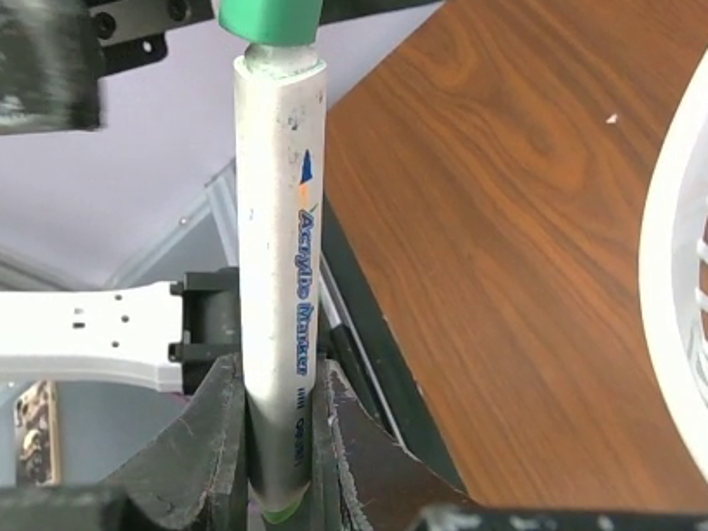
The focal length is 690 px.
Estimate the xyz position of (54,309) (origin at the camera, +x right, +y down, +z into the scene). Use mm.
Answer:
(-192, 28, 421)

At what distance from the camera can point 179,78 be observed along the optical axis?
2.119 ft

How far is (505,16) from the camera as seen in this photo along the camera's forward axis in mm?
592

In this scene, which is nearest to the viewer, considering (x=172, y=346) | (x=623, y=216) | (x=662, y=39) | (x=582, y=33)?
(x=172, y=346)

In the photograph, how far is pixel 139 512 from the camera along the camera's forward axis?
0.130 ft

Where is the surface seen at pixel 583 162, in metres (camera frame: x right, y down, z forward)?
(0.160, -0.072, 0.497)

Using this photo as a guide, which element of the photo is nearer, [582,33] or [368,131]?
[582,33]

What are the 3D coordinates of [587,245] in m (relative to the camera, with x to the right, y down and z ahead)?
(0.154, -0.013, 0.470)

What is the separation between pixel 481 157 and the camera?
550 mm

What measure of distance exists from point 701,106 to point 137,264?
2.074 ft

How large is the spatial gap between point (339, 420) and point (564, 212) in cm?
41.7

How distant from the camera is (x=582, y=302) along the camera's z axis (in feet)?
1.501

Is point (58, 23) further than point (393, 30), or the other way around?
point (393, 30)

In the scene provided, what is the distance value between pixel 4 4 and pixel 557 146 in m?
0.485

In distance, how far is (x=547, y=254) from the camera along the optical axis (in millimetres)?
485

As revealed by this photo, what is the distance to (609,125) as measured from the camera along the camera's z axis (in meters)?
0.496

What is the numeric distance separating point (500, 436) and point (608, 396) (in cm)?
7.2

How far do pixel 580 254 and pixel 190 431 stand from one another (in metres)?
0.414

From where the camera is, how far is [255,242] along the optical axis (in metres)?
0.099

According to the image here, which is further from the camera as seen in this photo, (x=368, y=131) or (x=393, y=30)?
(x=393, y=30)

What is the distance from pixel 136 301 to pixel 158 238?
1.136 feet

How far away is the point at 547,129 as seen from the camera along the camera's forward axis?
1.722 ft

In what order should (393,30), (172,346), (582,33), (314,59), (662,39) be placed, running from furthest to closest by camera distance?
1. (393,30)
2. (582,33)
3. (662,39)
4. (172,346)
5. (314,59)
